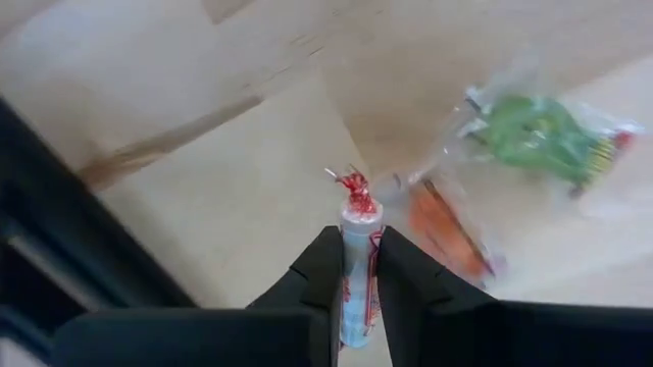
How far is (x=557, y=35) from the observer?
0.106 meters

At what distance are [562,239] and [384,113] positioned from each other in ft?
0.327

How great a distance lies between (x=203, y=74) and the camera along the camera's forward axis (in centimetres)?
11.8

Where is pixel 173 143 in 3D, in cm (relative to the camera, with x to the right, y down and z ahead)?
(-6.2, -1.7, 13.2)

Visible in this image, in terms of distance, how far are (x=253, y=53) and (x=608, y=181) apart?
0.146m

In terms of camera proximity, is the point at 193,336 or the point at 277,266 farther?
the point at 277,266

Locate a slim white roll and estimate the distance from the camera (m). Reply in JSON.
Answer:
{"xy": [359, 268], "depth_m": 0.098}

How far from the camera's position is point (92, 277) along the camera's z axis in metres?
0.155

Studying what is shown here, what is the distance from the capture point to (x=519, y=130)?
0.120 metres

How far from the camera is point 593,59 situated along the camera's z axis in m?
0.109

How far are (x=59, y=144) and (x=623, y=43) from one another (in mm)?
211

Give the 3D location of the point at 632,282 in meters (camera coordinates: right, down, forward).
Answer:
(0.144, 0.046, 0.155)

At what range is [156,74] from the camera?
0.391 feet

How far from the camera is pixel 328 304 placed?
6.1 cm

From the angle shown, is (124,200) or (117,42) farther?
(124,200)

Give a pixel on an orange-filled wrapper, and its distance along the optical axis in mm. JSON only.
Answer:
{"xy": [445, 228], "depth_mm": 143}

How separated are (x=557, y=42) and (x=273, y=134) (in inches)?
4.03

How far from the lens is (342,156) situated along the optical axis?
0.430 ft
